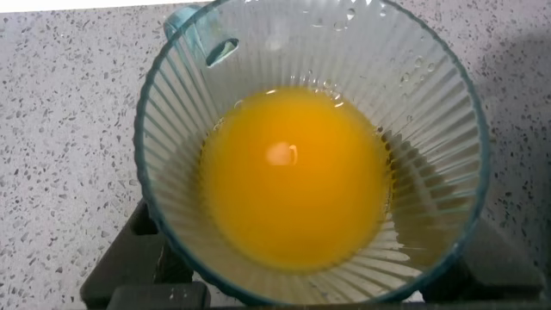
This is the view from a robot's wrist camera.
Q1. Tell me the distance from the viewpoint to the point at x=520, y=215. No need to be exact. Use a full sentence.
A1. The distance from the camera to the point at x=520, y=215 is 16 cm.

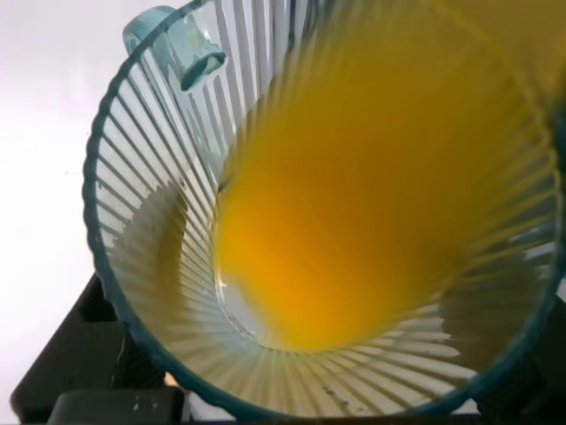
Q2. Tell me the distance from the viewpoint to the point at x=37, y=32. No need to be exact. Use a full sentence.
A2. The distance from the camera to the point at x=37, y=32 is 24 cm.

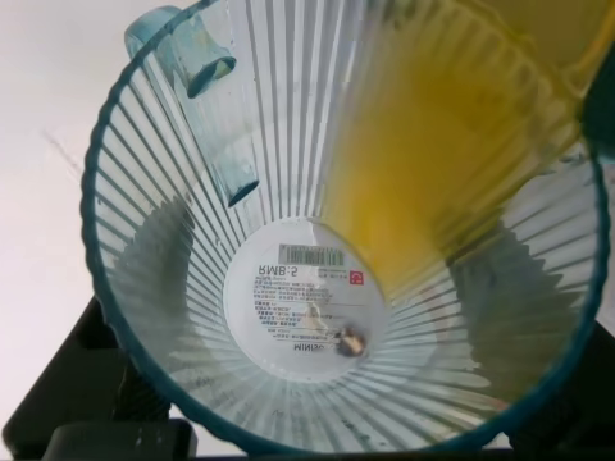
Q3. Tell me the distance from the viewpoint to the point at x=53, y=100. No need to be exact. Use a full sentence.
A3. The distance from the camera to the point at x=53, y=100 is 26 cm.

